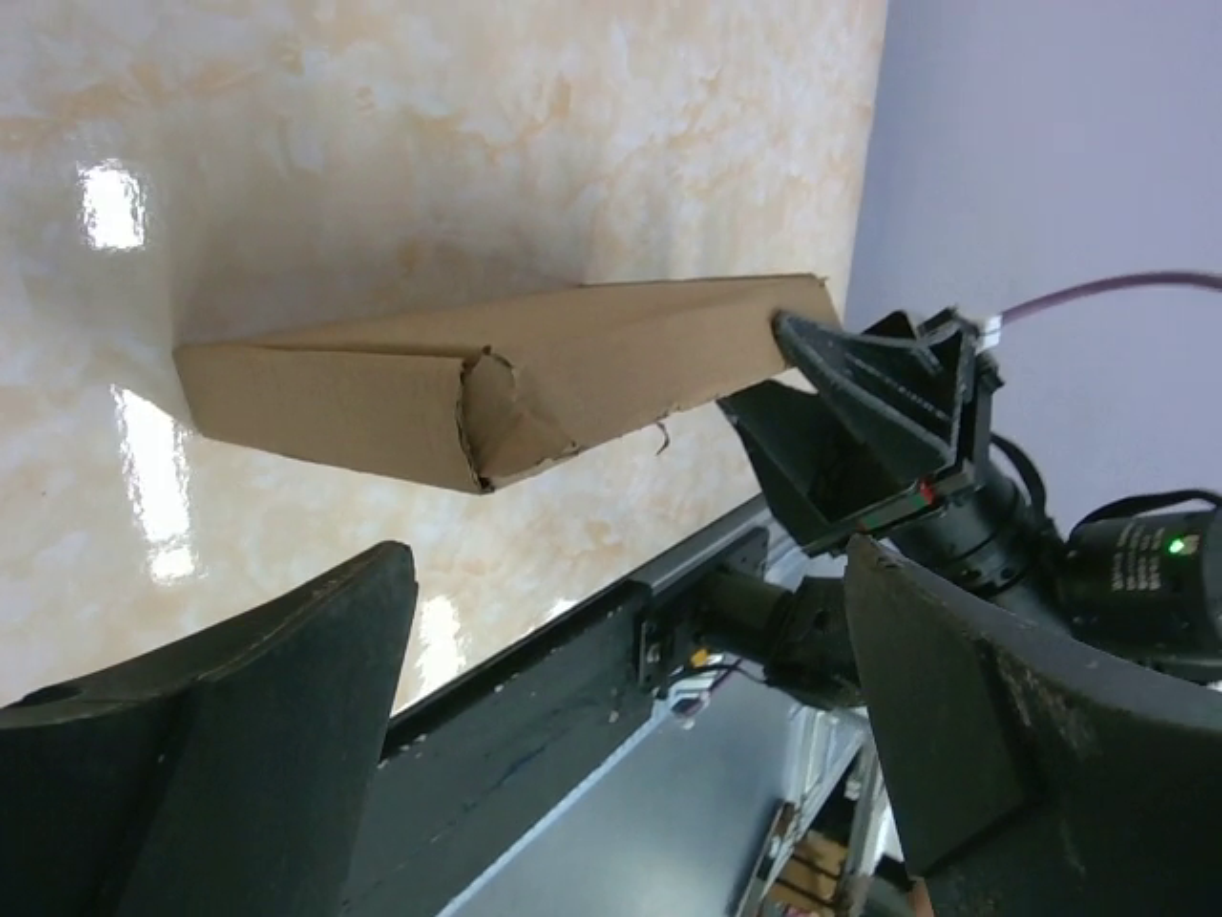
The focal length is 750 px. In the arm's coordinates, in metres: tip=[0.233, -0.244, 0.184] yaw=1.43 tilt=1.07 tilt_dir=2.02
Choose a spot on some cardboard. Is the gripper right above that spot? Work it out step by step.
Cardboard: pixel (468, 400)
Where the gripper would land: (358, 470)
Error right in the image ≈ 0.001 m
Error up in the image ≈ 0.025 m
Image right, in the arm's axes = (cos(yaw), sin(yaw)) = (cos(1.43), sin(1.43)) = (0.140, 0.990)
Image up, in the arm's axes = (-sin(yaw), cos(yaw)) = (-0.990, 0.140)
Move = error right × image right + error up × image up = 0.001 × (0.140, 0.990) + 0.025 × (-0.990, 0.140) = (-0.025, 0.004) m
New position = tip + move = (0.233, -0.244) + (-0.025, 0.004) = (0.208, -0.240) m
Length of the move = √((-0.025)² + 0.004²) = 0.025 m
Lined up (within 0.02 m)? 0.025 ≥ 0.02, so no
